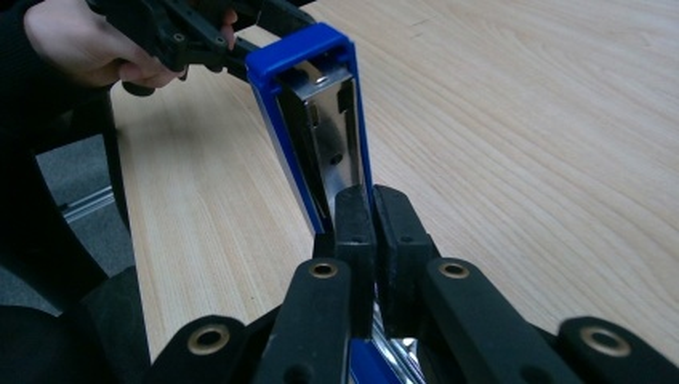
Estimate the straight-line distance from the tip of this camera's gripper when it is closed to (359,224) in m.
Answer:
0.030

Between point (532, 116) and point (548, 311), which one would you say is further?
point (532, 116)

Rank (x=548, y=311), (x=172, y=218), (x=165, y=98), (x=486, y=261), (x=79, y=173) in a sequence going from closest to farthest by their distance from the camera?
(x=548, y=311), (x=486, y=261), (x=172, y=218), (x=165, y=98), (x=79, y=173)

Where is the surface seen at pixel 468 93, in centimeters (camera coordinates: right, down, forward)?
(10.2, -7.7, 27.4)

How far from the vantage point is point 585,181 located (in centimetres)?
20.3

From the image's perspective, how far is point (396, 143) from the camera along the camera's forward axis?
0.822 ft

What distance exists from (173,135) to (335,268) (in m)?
0.282

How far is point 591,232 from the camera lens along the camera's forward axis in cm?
18.2

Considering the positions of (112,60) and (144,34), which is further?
(112,60)

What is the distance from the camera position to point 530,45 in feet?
0.990

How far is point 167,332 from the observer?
7.29 inches

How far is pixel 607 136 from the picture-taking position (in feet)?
0.728

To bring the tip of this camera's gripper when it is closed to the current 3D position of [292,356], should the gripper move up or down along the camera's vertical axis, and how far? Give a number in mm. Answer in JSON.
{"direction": "down", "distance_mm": 17}

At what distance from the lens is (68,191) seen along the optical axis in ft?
4.320

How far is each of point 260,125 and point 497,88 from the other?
193mm

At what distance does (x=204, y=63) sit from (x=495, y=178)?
0.614 feet

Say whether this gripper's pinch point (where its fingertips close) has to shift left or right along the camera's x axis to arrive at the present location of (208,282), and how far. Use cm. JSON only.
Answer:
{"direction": "left", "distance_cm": 8.4}

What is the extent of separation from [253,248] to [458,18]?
310mm

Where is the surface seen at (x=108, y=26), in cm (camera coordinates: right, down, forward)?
(-14.3, -10.2, 21.4)

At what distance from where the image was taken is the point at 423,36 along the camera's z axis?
34.4cm

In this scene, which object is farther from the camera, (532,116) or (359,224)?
(532,116)

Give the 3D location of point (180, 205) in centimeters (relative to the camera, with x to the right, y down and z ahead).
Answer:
(-11.2, 1.0, 24.6)

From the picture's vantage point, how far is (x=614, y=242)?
17.6 cm

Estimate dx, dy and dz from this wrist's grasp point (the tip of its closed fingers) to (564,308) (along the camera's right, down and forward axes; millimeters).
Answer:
(96, 47, 48)

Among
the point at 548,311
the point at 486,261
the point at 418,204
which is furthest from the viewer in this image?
the point at 418,204

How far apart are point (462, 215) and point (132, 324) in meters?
0.266

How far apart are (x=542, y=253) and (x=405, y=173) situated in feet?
0.298
